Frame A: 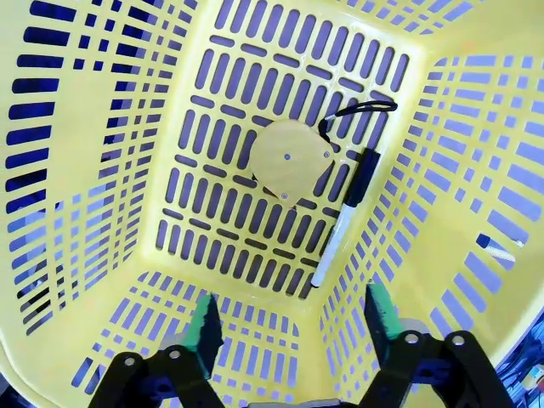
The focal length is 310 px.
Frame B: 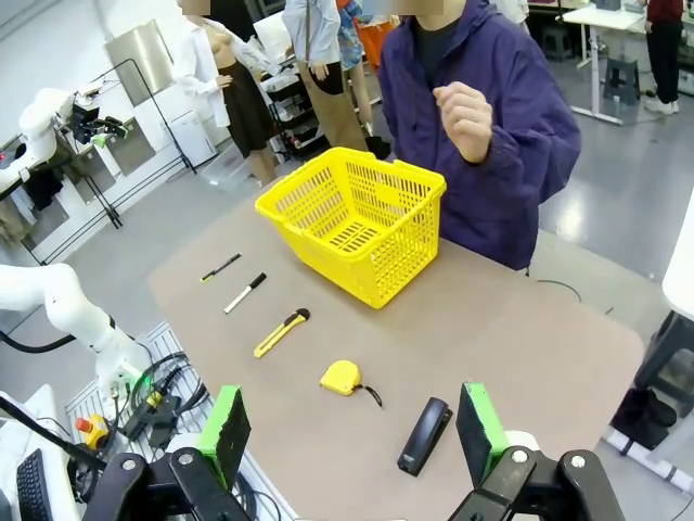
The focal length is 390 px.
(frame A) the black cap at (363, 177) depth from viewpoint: 244 millimetres
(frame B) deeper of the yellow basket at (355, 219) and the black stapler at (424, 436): The yellow basket
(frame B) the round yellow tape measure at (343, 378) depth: 664 millimetres
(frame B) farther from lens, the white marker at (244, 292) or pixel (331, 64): Pixel (331, 64)
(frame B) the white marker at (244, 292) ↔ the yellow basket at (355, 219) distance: 331 millimetres
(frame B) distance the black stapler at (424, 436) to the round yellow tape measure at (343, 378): 191 millimetres
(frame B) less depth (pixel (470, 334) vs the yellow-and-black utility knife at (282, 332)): Pixel (470, 334)
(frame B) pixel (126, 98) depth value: 3489 millimetres
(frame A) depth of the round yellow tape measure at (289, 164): 233 millimetres
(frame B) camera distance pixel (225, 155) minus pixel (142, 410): 2957 millimetres
